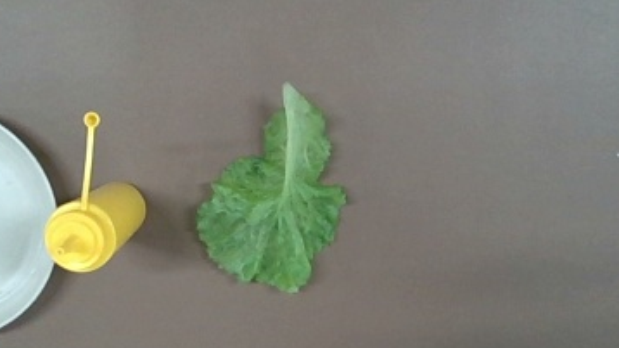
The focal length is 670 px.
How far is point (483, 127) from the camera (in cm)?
57.0
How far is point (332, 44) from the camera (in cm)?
55.7
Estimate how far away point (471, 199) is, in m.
0.580
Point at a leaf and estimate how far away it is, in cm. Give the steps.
Position in the image: (268, 219)
Opposite edges: (232, 272), (328, 138)
Apparent size = √((328 − 232)² + (272 − 138)²) = 165 px
Real size ≈ 13.8 cm
Depth = focal length × real size / apparent size = 670 × 13.8 / 165 = 56.0 cm
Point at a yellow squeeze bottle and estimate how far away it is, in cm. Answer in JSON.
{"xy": [87, 227], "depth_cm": 42.4}
